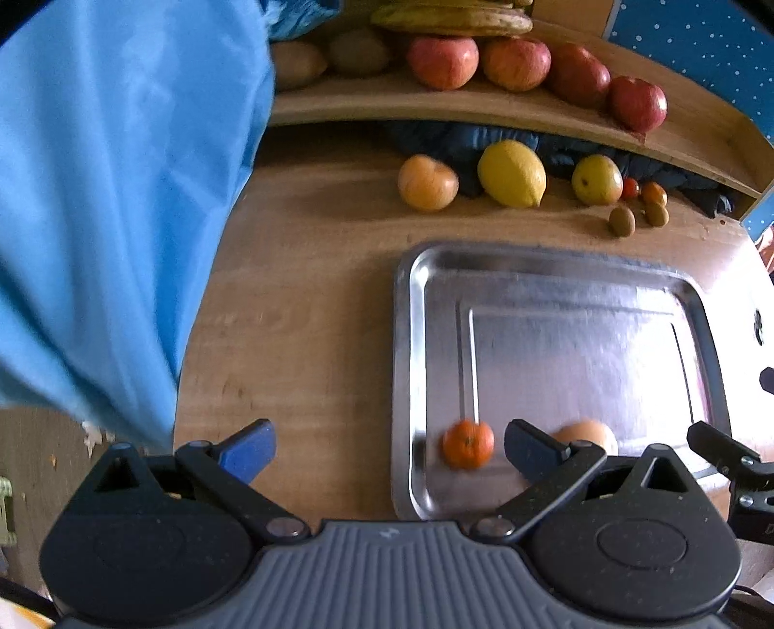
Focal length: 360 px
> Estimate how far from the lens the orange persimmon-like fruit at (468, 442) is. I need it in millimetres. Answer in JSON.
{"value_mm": 188}
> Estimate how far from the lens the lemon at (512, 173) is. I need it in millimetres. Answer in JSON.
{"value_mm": 255}
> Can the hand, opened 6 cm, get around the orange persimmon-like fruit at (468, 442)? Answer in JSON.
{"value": true}
